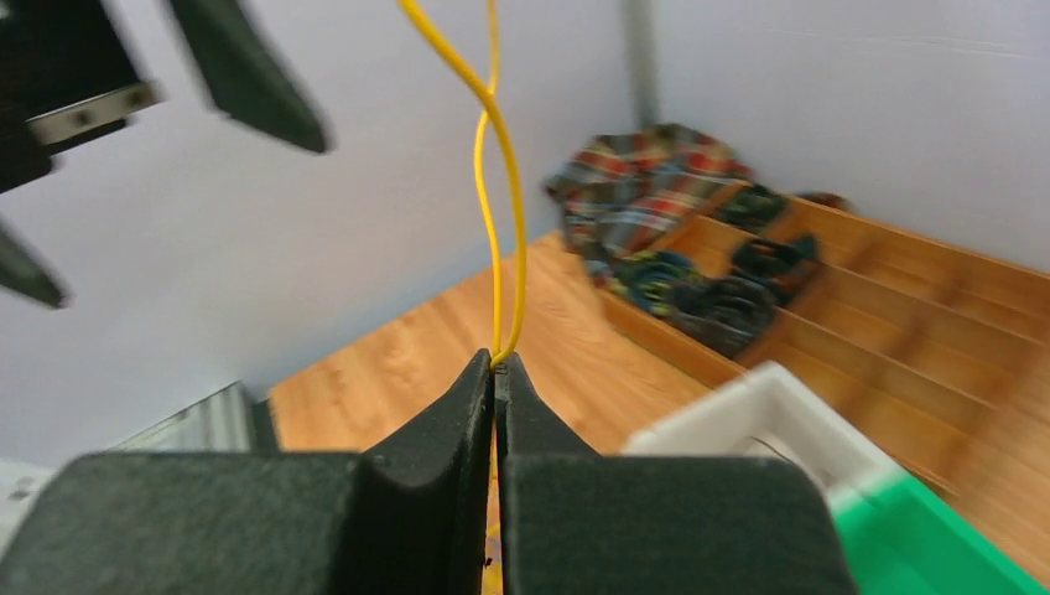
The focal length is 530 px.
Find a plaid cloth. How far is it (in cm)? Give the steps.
Location: (639, 179)
Edges: (566, 236), (703, 134)
Span in pixels = sqrt((703 - 566)^2 + (236 - 134)^2) = 171 px
Real span ≈ 25.2 cm
Distance = focal length * real span / span in pixels = 530 * 25.2 / 171 = 78.1 cm
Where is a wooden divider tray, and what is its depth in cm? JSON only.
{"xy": [909, 334], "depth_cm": 50.8}
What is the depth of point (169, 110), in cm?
55.3
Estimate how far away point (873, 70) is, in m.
0.531
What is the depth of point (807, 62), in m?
0.588
